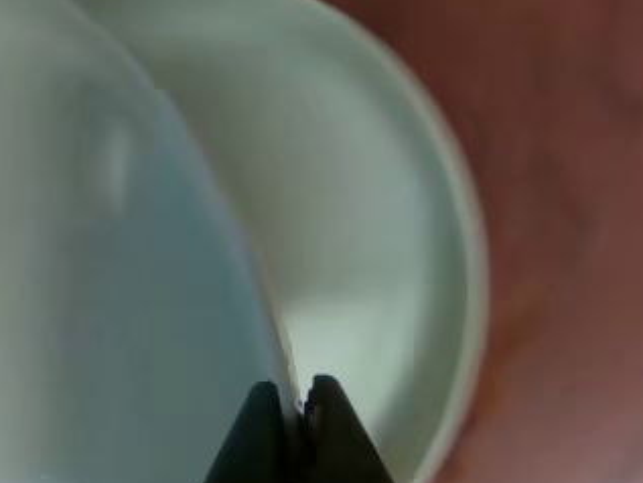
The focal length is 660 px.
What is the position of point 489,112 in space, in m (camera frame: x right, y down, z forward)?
(0.049, -0.038, 0.192)

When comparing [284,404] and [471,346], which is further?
[471,346]

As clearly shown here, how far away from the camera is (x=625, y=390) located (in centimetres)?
18.3

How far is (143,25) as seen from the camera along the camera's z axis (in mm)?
206

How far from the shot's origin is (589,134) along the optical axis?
0.19 metres

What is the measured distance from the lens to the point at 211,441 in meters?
0.12

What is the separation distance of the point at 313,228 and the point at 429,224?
0.04m

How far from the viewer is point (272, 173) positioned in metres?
0.21

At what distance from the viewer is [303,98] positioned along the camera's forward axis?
20.5 cm

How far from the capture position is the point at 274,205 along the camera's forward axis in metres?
0.21

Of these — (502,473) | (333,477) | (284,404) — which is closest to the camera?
(333,477)

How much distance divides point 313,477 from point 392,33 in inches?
6.19

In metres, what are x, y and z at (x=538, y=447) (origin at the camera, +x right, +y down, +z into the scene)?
(0.058, 0.055, 0.186)

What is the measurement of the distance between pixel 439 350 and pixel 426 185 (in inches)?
1.90

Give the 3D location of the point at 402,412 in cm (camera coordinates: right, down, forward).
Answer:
(2.3, 5.0, 19.9)

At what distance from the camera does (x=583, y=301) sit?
7.38 inches

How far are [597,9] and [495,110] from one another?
0.134 ft

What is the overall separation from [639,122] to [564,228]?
36mm

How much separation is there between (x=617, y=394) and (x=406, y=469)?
0.200 ft

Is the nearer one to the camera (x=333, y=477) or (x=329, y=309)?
(x=333, y=477)

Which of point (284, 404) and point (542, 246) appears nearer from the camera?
point (284, 404)

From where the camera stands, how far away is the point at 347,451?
7.3 centimetres

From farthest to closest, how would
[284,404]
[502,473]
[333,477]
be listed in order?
[502,473] > [284,404] > [333,477]
